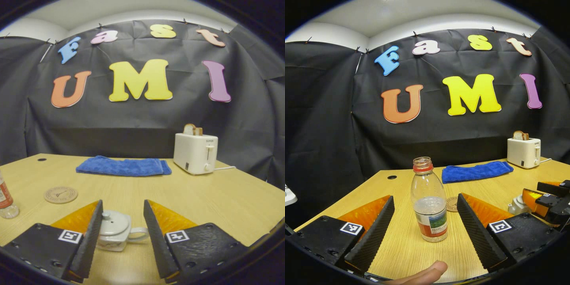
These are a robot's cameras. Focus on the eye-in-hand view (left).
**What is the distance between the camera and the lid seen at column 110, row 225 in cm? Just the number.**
11.2

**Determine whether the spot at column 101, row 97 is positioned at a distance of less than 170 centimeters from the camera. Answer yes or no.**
Yes

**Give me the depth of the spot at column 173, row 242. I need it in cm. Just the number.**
5.6

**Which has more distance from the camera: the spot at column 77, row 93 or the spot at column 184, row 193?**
spot at column 77, row 93

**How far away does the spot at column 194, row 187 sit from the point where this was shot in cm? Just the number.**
36.7

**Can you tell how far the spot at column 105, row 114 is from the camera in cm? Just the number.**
70.6

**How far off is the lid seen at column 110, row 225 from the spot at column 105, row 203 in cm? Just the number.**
17.1

